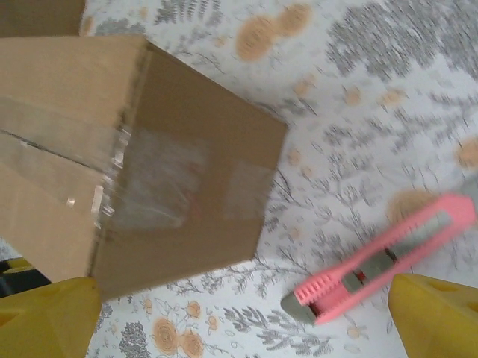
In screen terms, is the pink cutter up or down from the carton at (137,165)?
Down.
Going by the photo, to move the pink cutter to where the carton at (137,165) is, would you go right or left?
Left.
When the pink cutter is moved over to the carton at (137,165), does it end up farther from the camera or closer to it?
Closer.
